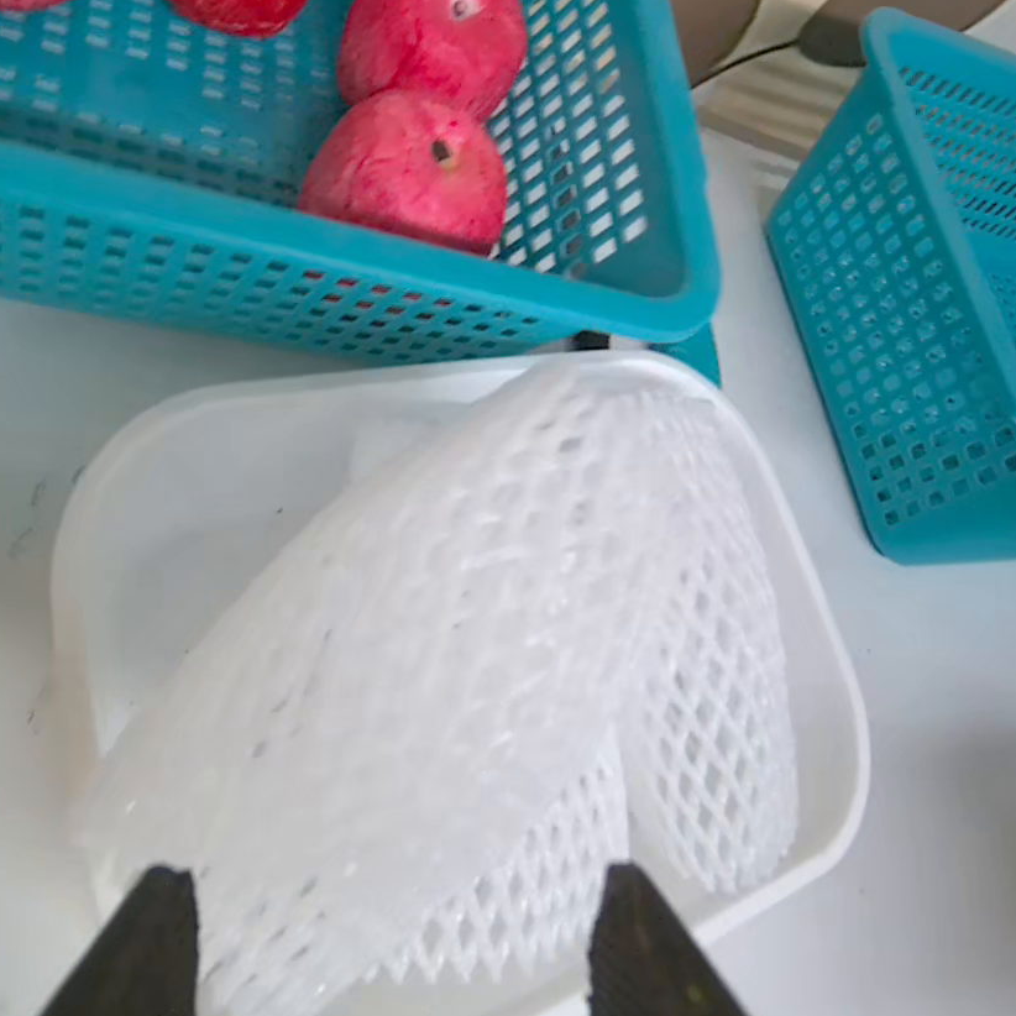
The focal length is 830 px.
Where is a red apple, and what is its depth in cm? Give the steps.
Position in the image: (406, 171)
Edges: (325, 142), (507, 188)
Size in pixels = √((507 - 325)² + (188 - 142)²) = 188 px
Actual size ≈ 6.3 cm
Distance from the camera = focal length × actual size / size in pixels = 830 × 6.3 / 188 = 27.8 cm
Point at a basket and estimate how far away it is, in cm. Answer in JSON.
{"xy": [1015, 228], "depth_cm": 54.4}
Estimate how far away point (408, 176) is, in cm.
26.9
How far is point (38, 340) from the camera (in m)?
0.271
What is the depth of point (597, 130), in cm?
30.8
